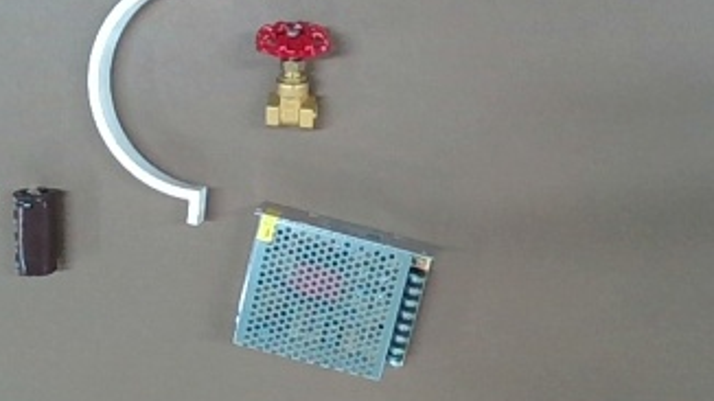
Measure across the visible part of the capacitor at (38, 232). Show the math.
Actual size: about 6.5 cm
Edges: (38, 187), (38, 275)
Size in pixels = 275 - 187 = 88 px
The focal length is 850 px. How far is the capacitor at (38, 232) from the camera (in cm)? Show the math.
Depth = focal length * actual size / size in pixels = 850 * 6.5 / 88 = 62.8 cm
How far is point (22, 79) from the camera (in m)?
0.628
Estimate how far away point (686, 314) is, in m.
0.624
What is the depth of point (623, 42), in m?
0.597
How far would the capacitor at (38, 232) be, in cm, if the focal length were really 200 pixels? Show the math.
Depth = focal length * actual size / size in pixels = 200 * 6.5 / 88 = 14.8 cm
